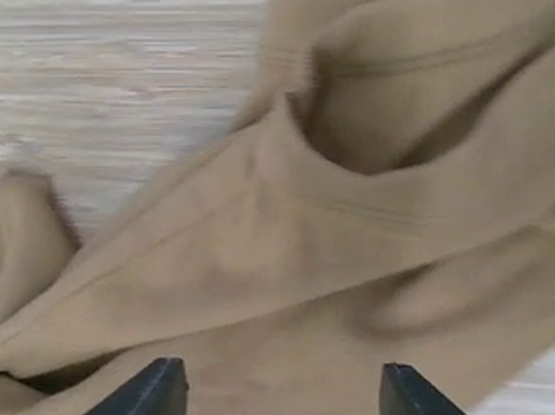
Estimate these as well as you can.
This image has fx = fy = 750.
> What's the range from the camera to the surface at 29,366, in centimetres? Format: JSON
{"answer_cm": 25.4}
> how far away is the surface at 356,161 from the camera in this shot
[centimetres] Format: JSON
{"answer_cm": 22.4}
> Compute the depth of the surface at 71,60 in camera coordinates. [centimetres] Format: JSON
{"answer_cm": 27.6}
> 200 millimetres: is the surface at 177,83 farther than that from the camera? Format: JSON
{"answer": true}
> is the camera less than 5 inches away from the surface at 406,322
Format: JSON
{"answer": false}
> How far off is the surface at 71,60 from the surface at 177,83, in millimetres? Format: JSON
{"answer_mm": 41}
